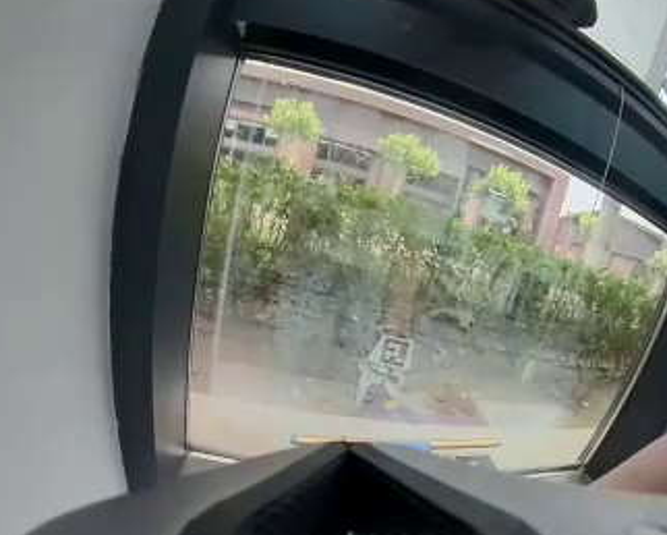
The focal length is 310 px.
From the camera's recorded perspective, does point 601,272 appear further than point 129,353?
Yes

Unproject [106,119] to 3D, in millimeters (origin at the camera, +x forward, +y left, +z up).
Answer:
(193, 167, 111)

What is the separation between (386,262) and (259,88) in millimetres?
269

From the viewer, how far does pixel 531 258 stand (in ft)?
1.405

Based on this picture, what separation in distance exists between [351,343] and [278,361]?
0.354 feet

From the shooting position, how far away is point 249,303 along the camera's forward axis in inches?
16.14

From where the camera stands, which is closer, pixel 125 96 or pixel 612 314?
pixel 125 96

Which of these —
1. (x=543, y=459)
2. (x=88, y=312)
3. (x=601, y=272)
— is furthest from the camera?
(x=543, y=459)

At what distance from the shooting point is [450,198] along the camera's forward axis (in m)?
0.398

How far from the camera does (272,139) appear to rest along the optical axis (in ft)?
1.191

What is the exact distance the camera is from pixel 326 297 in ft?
1.371

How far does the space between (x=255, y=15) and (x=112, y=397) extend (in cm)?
39.3

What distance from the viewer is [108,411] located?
0.262 m

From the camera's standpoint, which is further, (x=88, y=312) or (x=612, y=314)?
(x=612, y=314)

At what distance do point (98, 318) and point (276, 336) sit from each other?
0.233 m

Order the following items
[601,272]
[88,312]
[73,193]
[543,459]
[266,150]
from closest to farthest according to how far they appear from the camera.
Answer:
[73,193]
[88,312]
[266,150]
[601,272]
[543,459]

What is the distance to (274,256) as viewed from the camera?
398 mm

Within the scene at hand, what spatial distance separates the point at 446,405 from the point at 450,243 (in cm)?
27.6

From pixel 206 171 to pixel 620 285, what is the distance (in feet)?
2.285

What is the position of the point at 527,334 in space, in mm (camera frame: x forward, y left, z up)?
(461, -322, -109)

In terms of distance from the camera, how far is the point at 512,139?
0.363 metres

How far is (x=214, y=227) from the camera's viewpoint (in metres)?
0.379

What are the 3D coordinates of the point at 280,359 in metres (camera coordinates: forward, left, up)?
(0.433, 0.076, -0.132)
